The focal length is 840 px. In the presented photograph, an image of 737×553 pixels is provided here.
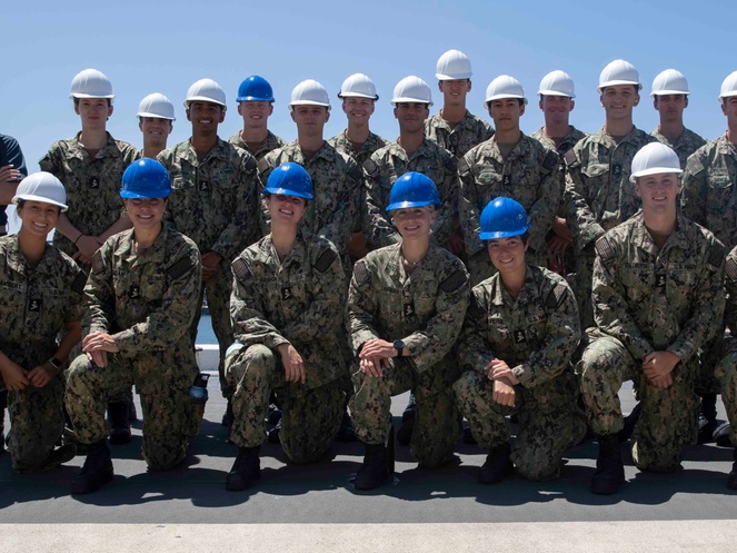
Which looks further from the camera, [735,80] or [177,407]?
[735,80]

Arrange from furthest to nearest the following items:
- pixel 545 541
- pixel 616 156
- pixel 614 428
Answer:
pixel 616 156
pixel 614 428
pixel 545 541

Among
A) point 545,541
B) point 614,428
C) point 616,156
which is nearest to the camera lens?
point 545,541

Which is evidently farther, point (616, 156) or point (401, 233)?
point (616, 156)

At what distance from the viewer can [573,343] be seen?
183 inches

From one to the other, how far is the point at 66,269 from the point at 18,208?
1.48 ft

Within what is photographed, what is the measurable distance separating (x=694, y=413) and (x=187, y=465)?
9.96 feet

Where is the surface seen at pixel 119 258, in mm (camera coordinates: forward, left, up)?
(5095, 1465, 106)

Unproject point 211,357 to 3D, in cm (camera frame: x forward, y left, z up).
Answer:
(870, 158, -82)

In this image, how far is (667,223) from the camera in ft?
15.9

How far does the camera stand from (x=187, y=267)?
5.08 meters

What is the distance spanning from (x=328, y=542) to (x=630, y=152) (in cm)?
391

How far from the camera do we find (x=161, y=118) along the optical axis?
7035 millimetres

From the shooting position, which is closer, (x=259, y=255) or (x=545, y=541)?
(x=545, y=541)

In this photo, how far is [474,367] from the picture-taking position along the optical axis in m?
4.76

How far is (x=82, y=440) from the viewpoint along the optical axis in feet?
15.7

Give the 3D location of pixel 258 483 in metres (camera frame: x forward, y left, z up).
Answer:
(4.74, 0.61, -1.15)

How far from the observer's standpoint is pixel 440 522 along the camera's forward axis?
3924 millimetres

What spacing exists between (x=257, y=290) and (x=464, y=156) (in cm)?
232

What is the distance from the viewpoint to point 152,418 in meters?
5.03

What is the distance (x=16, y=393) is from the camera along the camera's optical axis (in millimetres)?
5068

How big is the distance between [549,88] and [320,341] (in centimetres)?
312

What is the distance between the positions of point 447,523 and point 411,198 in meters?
1.91
